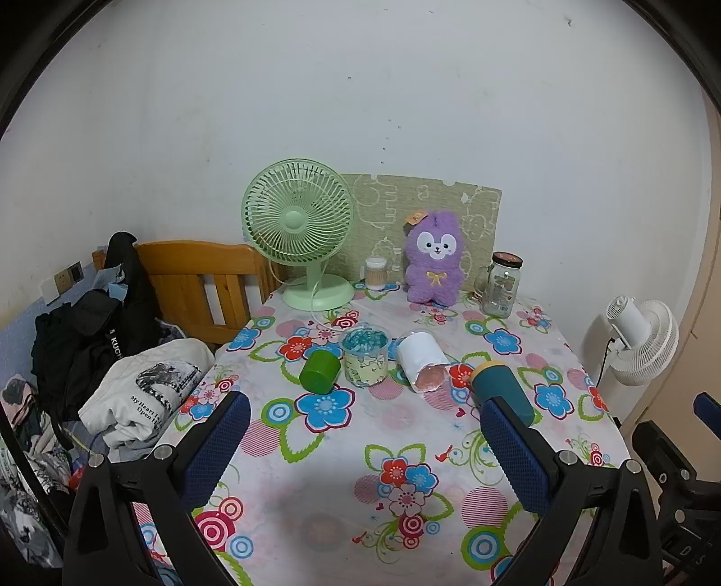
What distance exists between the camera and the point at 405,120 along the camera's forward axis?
1.768 feet

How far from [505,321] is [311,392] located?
467 millimetres

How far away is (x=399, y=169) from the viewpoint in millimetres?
605

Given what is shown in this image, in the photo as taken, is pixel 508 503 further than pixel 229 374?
No

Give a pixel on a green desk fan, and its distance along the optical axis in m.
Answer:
(300,235), 0.494 m

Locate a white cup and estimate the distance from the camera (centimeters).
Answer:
(422, 361), 38.4 centimeters

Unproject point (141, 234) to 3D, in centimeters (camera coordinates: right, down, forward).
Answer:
(-81.8, -29.8, 74.6)

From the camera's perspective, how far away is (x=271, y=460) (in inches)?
11.77

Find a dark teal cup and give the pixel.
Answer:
(503, 390)

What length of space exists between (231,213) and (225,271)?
17.3 cm

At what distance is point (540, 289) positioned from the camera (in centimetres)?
70.1

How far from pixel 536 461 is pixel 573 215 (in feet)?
2.666

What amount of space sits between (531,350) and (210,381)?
61.4 cm

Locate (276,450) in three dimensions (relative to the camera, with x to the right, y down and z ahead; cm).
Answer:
(-11.1, 17.3, 31.2)

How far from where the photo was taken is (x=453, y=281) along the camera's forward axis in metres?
0.623

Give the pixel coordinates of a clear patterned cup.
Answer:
(365, 356)

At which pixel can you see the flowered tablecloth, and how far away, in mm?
[343, 455], 313 mm

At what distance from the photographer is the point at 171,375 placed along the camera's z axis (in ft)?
1.716

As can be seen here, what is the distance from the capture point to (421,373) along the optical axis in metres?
0.389

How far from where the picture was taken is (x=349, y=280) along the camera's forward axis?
769 mm

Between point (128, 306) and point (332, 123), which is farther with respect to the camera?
point (128, 306)

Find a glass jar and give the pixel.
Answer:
(500, 285)

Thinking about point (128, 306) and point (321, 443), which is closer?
point (321, 443)
